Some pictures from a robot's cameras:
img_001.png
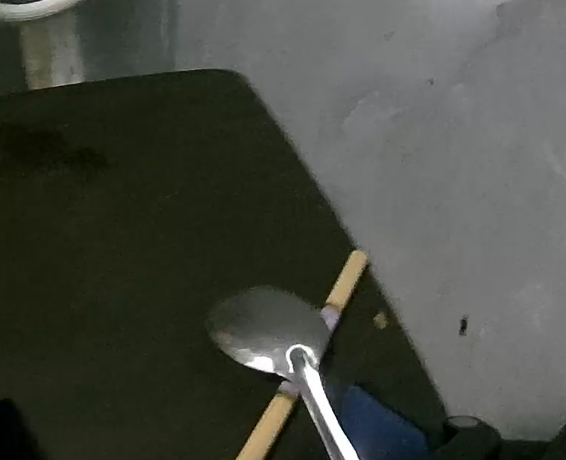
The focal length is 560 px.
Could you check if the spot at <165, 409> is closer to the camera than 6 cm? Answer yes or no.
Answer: No.
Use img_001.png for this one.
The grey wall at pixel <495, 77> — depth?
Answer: The grey wall at pixel <495, 77> has a depth from the camera of 13.2 cm.
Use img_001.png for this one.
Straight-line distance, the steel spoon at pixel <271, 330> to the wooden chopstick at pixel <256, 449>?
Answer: The steel spoon at pixel <271, 330> and the wooden chopstick at pixel <256, 449> are 3.5 cm apart.
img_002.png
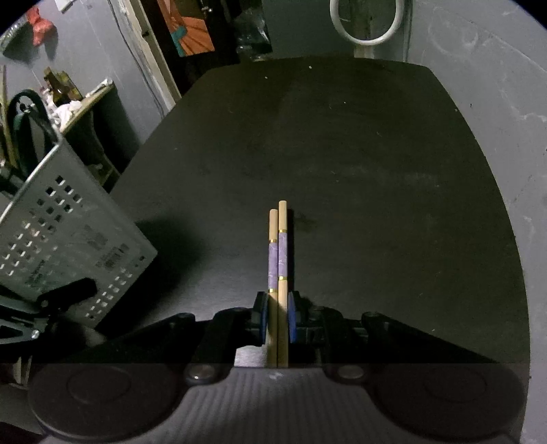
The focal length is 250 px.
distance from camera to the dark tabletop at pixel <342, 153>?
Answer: The dark tabletop at pixel <342, 153> sits 25.1 cm from the camera.
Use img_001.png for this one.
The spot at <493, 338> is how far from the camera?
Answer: In camera coordinates, the spot at <493, 338> has a depth of 14.9 cm.
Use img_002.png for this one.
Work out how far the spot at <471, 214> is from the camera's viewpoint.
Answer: The estimated depth of the spot at <471, 214> from the camera is 18.6 cm.
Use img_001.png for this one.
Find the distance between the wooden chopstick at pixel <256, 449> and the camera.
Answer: From where the picture was taken, the wooden chopstick at pixel <256, 449> is about 14.0 cm away.
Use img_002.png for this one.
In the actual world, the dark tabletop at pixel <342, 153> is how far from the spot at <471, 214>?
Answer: The estimated distance from the spot at <471, 214> to the dark tabletop at pixel <342, 153> is 14.6 cm.
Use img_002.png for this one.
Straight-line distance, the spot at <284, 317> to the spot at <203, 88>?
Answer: The distance separating the spot at <284, 317> and the spot at <203, 88> is roughly 46.2 cm.
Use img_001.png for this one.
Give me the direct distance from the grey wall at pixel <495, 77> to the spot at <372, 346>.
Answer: The Euclidean distance from the grey wall at pixel <495, 77> to the spot at <372, 346> measures 8.9 cm.
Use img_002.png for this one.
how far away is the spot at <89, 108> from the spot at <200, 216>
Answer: The spot at <200, 216> and the spot at <89, 108> are 94.4 cm apart.
